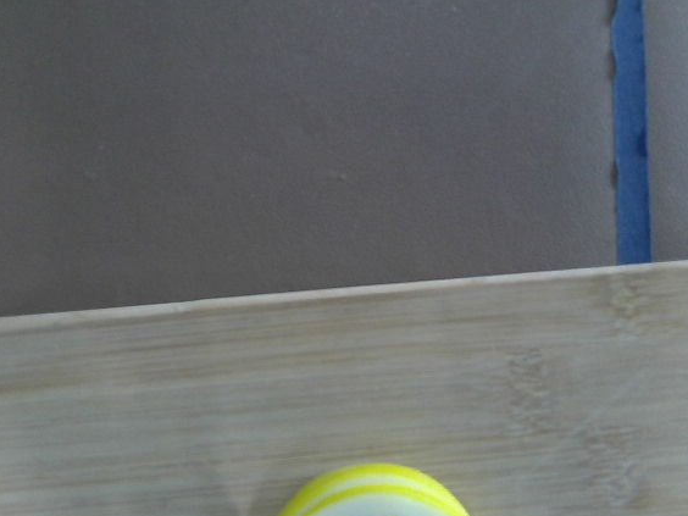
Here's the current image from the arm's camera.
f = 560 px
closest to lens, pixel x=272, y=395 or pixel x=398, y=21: Pixel x=272, y=395
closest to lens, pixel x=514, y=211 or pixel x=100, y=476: Pixel x=100, y=476
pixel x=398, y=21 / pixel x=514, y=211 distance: 6.8 centimetres
